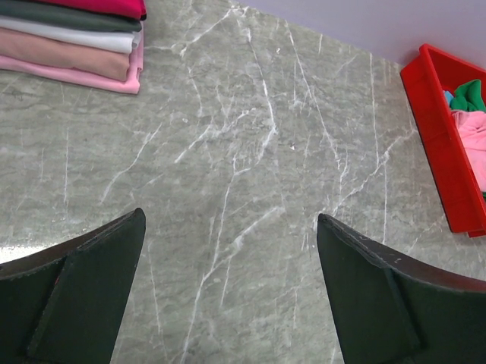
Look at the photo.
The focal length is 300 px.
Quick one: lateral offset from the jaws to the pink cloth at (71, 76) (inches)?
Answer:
Measured left/right from the fingertips, the pink cloth at (71, 76) sits 8 in to the left.
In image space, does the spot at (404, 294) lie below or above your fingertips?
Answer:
In the picture, the spot at (404, 294) is below the fingertips.
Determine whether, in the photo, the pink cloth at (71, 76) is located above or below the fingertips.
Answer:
The pink cloth at (71, 76) appears above the fingertips in the photo.
